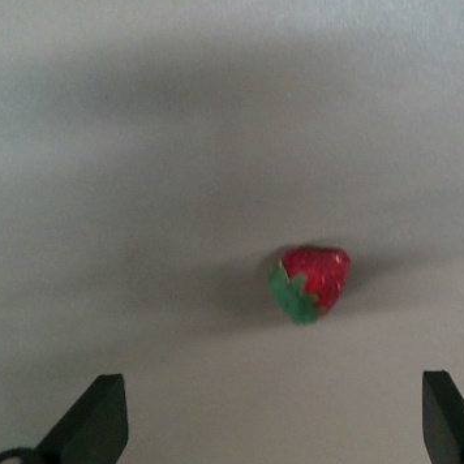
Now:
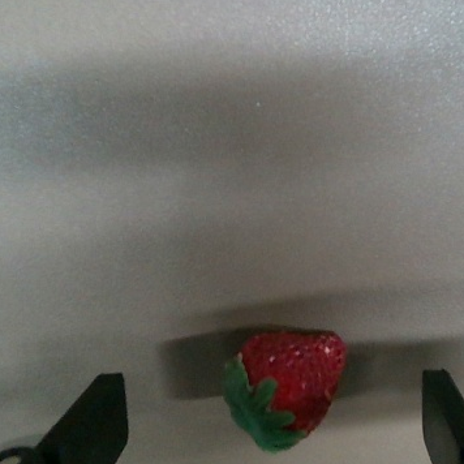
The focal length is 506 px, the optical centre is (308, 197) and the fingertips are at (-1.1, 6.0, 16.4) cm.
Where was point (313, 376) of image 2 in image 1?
[329, 274]
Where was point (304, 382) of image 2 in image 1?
[323, 277]
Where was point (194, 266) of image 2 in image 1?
[228, 193]
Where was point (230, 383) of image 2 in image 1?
[271, 279]
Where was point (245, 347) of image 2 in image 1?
[283, 256]
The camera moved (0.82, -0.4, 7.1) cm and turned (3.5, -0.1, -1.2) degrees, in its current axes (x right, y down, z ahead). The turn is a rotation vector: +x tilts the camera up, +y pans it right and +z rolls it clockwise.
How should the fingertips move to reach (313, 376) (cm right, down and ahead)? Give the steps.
In image 1: (329, 274)
Lens distortion: small
Without the rotation = (329, 274) rotated by (-3.5, 0.1, 1.2) degrees = (328, 306)
Parallax in y = 306 - 376 = -70 px
Pixels from centre = 306 - 197 = 109 px
Depth = (focal length · move down - pixels from centre · move ahead) / parallax = (506 · (-0.4) - 109 · 7.1) / (-70) = (-202.4 - 773.9) / (-70) = -976.3 / (-70) = 13.9 cm
Right of the camera = (x - centre x) · depth / focal length = (313 - 308) · 13.9 / 506 = 0.1 cm
Down from the camera = (y - centre y) · depth / focal length = (376 - 197) · 13.9 / 506 = 4.9 cm
Offset = (right, down, depth) - fingertips = (0.1, 4.9, 13.9) - (-1.1, 6.0, 16.4) = (1.2, -1.1, -2.5) cm
Would closing now pinch that exact spot? maybe
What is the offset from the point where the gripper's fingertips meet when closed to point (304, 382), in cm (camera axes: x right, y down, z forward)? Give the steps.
In image 1: (323, 277)
Lens distortion: small
Without the rotation = (323, 277) rotated by (-3.5, 0.1, 1.2) degrees = (322, 309)
Parallax in y = 309 - 382 = -73 px
Pixels from centre = 309 - 197 = 112 px
Depth = (focal length · move down - pixels from centre · move ahead) / parallax = (506 · (-0.4) - 112 · 7.1) / (-73) = (-202.4 - 795.2) / (-73) = -997.6 / (-73) = 13.7 cm
Right of the camera = (x - centre x) · depth / focal length = (304 - 308) · 13.7 / 506 = -0.1 cm
Down from the camera = (y - centre y) · depth / focal length = (382 - 197) · 13.7 / 506 = 5.0 cm
Offset = (right, down, depth) - fingertips = (-0.1, 5.0, 13.7) - (-1.1, 6.0, 16.4) = (1.0, -1.0, -2.7) cm
Would closing now pinch that exact spot? maybe
